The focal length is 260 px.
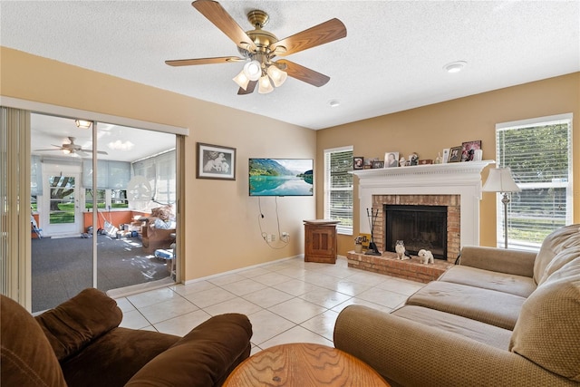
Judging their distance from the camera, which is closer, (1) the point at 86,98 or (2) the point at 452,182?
(1) the point at 86,98

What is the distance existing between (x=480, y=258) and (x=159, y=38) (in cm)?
351

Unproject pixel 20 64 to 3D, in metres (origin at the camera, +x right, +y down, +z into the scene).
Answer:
(-2.45, -1.17, 2.33)

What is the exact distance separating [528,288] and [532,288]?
0.08 feet

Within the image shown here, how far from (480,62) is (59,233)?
15.2 ft

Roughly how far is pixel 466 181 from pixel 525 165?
0.60 meters

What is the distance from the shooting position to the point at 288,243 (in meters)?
4.67

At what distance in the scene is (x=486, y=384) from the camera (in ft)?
2.70

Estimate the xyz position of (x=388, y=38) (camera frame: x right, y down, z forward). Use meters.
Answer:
(0.83, -1.30, 2.15)

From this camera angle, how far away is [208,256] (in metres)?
3.60

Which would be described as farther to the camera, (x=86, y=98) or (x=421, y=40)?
(x=86, y=98)

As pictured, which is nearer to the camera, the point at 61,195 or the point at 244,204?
the point at 61,195

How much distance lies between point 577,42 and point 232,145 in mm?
3780

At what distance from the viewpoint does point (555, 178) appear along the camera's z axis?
2.83 metres

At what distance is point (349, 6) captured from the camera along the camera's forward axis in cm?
180

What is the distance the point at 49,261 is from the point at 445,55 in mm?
4427

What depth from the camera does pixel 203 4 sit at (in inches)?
53.0

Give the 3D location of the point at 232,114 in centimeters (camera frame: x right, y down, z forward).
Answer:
(-87, -119, 387)

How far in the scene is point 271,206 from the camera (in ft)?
14.4

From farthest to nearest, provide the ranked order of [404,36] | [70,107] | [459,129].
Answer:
1. [459,129]
2. [70,107]
3. [404,36]

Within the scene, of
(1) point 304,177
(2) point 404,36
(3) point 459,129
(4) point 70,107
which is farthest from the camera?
(1) point 304,177

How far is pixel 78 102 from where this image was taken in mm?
2623

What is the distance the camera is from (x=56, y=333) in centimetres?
107
